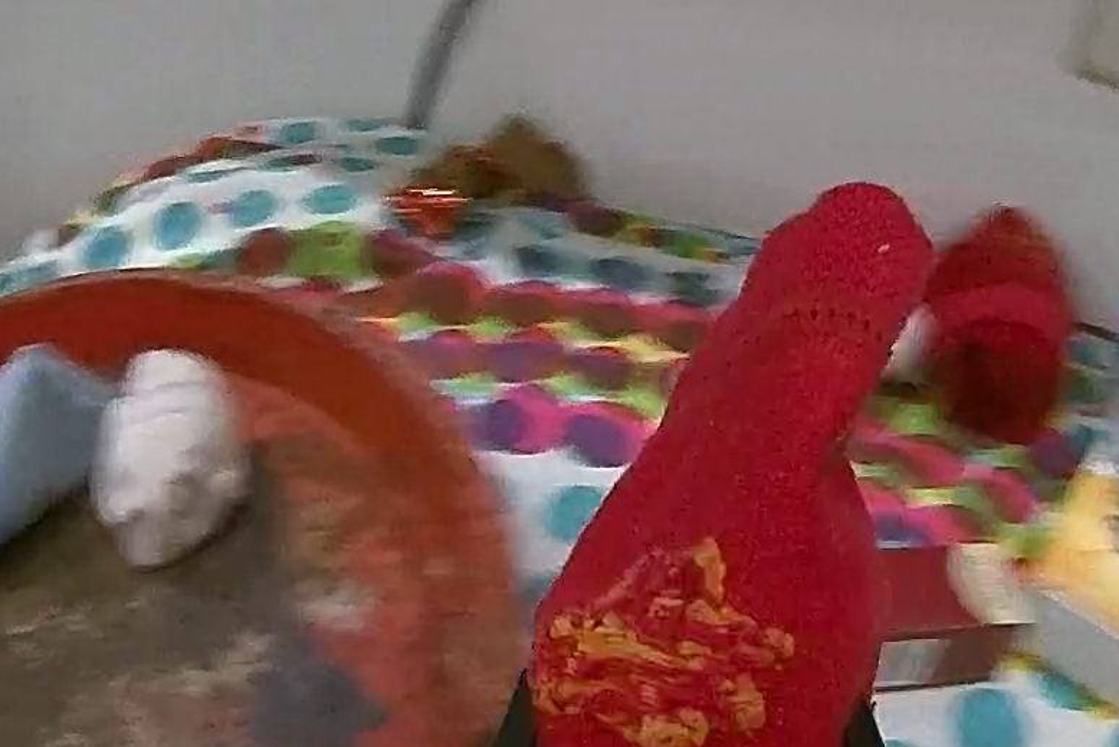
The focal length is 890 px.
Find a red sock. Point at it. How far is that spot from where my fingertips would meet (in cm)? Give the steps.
Where the fingertips would meet: at (689, 722), depth ≈ 12.9 cm
Red sock: at (704, 634), depth ≈ 8.9 cm
Ahead = object depth - fingertip depth = 8.9 - 12.9 = -4.0 cm
Right of the fingertips ≈ 0.1 cm
Down from the fingertips ≈ -2.1 cm
Distance = √(ahead² + right² + down²) = √((-4.0)² + 0.1² + (-2.1)²) = 4.5 cm
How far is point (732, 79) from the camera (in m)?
0.389
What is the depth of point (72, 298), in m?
0.317
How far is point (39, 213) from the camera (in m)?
0.660
